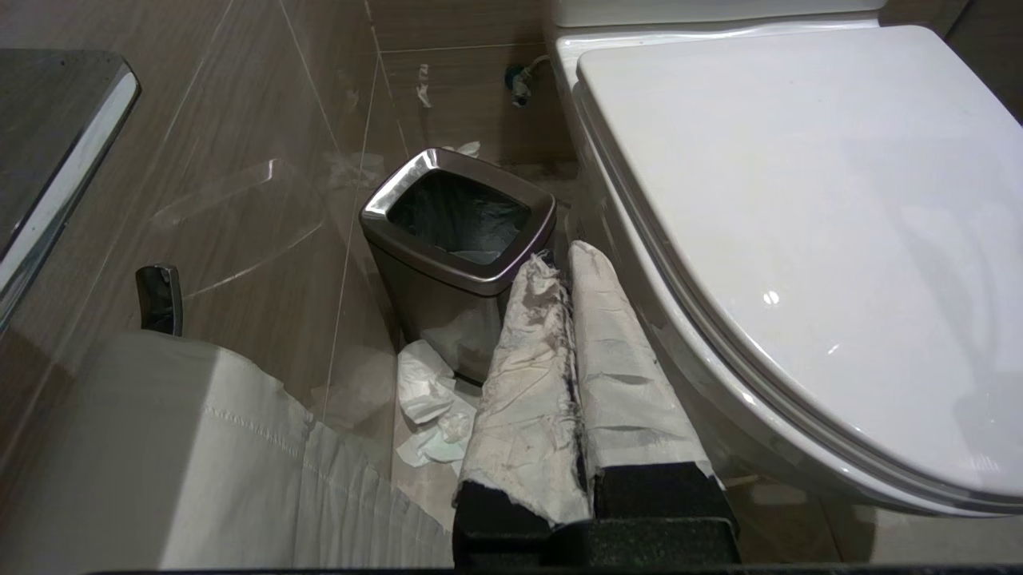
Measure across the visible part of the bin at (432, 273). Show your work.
True span ~ 27.8 cm
Edge pixels: (404, 334), (485, 162)
Span in pixels = sqrt((485 - 404)**2 + (334 - 162)**2) = 190 px
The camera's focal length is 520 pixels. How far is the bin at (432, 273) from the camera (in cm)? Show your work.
Distance = focal length * true span / span in pixels = 520 * 27.8 / 190 = 76.1 cm
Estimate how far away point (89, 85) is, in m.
0.122
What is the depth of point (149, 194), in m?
0.260
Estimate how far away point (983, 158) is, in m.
0.445
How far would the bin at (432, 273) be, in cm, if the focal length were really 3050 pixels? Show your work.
Distance = focal length * true span / span in pixels = 3050 * 27.8 / 190 = 446.3 cm
